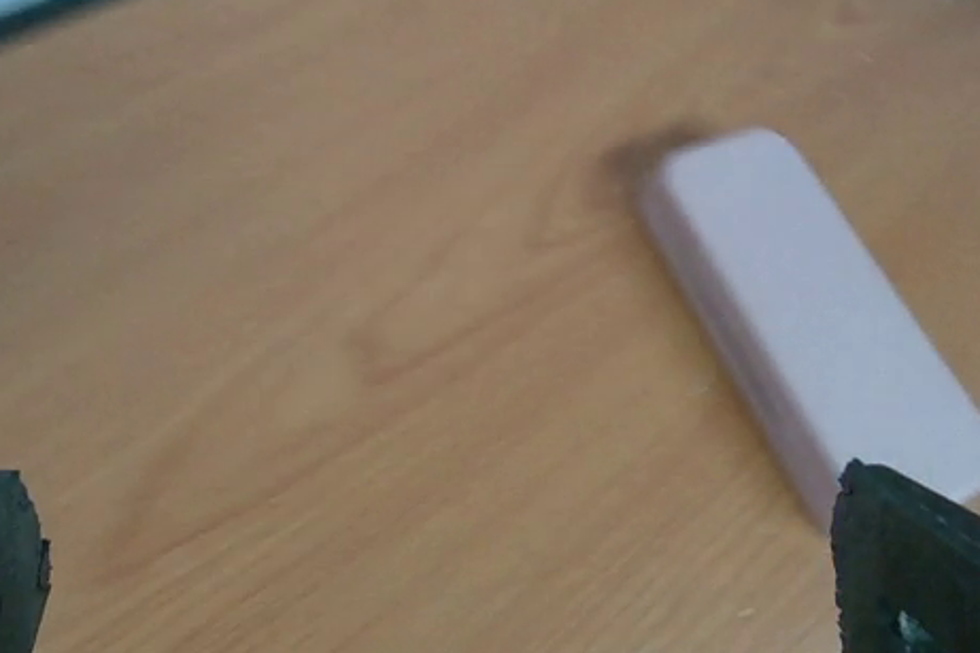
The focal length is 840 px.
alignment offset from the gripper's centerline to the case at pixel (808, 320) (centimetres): 14.7 to the right and 9.9 down
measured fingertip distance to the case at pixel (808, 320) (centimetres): 27.1
